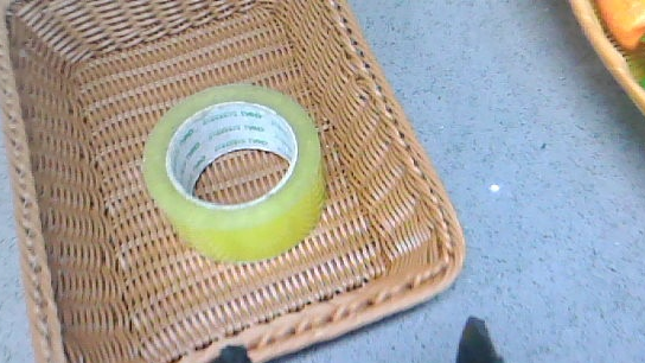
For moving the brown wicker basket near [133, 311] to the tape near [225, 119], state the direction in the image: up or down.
Up

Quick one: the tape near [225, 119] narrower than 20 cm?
Yes

